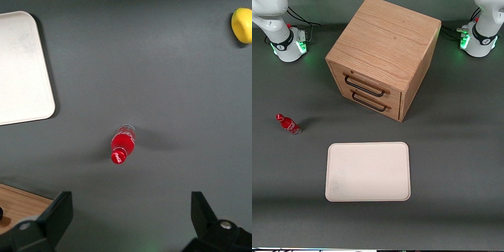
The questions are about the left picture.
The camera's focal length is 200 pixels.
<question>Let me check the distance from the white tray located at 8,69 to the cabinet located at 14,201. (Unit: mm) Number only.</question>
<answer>361</answer>
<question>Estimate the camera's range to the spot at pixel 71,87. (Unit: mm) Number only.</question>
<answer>555</answer>
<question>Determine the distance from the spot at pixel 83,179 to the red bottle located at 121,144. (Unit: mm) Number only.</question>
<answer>246</answer>
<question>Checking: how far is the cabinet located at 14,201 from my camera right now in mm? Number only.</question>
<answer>578</answer>
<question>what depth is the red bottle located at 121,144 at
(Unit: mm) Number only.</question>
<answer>424</answer>
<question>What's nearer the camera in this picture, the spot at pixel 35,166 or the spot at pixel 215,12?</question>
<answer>spot at pixel 215,12</answer>
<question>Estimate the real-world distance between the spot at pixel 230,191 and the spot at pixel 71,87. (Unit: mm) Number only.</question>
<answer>545</answer>
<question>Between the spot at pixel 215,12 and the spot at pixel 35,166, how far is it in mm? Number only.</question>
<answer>643</answer>
